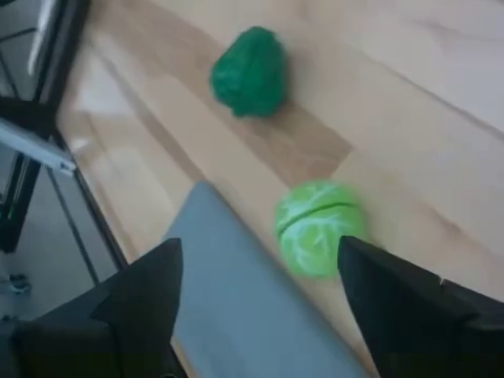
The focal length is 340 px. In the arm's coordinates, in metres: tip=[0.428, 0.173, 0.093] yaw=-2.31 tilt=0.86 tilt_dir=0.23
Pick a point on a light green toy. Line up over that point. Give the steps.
Light green toy: at (318, 227)
Where the gripper would land: (381, 237)
Offset right in the image ≈ -0.015 m
Offset up in the image ≈ 0.006 m
Image right, in the arm's axes = (cos(yaw), sin(yaw)) = (cos(-2.31), sin(-2.31)) = (-0.674, -0.739)
Image up, in the arm's axes = (-sin(yaw), cos(yaw)) = (0.739, -0.674)
Move = offset right * image right + offset up * image up = -0.015 * (-0.674, -0.739) + 0.006 * (0.739, -0.674) = (0.015, 0.007) m
Goal = tip + move = (0.428, 0.173) + (0.015, 0.007) = (0.443, 0.180) m
Length of the move = sqrt(0.015^2 + 0.007^2) = 0.017 m
Already lined up (within 0.02 m)? 0.017 < 0.02, so yes
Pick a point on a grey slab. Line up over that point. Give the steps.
Grey slab: at (249, 294)
Where the gripper would land: (381, 237)
Offset right in the image ≈ -0.084 m
Offset up in the image ≈ -0.041 m
Image right, in the arm's axes = (cos(yaw), sin(yaw)) = (cos(-2.31), sin(-2.31)) = (-0.674, -0.739)
Image up, in the arm's axes = (-sin(yaw), cos(yaw)) = (0.739, -0.674)
Move = offset right * image right + offset up * image up = -0.084 * (-0.674, -0.739) + (-0.041) * (0.739, -0.674) = (0.026, 0.090) m
Goal = tip + move = (0.428, 0.173) + (0.026, 0.090) = (0.454, 0.263) m
Length of the move = sqrt(0.026^2 + 0.090^2) = 0.094 m
Already lined up (within 0.02 m)? 0.094 >= 0.02, so no
